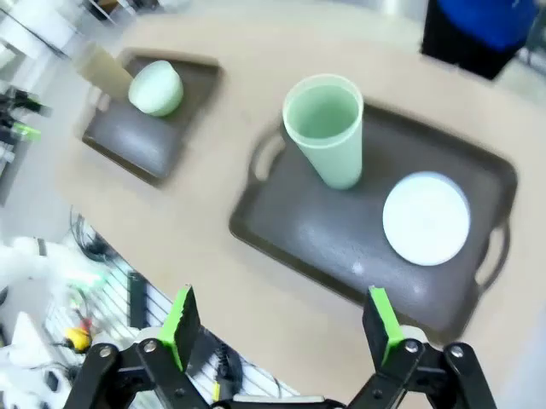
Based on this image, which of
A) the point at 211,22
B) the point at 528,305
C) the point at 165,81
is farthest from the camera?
the point at 211,22

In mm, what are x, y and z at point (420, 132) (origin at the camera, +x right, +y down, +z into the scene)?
(224, -123, 439)

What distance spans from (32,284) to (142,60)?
7.830 ft

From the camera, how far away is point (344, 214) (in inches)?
17.96

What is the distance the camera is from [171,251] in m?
0.55

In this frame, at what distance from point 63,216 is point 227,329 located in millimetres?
2219

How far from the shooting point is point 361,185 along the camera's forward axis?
1.505ft

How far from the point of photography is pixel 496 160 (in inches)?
14.98

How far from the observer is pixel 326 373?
1.335ft

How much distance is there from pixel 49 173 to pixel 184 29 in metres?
2.39

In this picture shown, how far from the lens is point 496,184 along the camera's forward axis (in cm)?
39.0

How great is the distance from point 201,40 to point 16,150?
3637 mm

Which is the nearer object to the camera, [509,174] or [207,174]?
[509,174]

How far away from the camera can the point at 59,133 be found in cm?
237.0

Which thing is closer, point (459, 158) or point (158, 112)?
point (459, 158)

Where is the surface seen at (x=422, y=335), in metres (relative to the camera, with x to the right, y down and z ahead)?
(0.057, 0.048, 0.105)

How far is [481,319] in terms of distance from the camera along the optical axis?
0.35m

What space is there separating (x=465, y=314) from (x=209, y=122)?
0.56 m

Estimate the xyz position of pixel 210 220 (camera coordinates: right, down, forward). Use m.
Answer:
(-0.117, 0.016, 0.536)

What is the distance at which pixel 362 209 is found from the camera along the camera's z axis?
1.472ft

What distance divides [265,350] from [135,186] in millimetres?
430

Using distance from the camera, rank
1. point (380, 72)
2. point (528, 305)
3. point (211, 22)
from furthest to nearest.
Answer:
1. point (211, 22)
2. point (380, 72)
3. point (528, 305)

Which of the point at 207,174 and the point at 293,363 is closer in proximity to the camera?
the point at 293,363
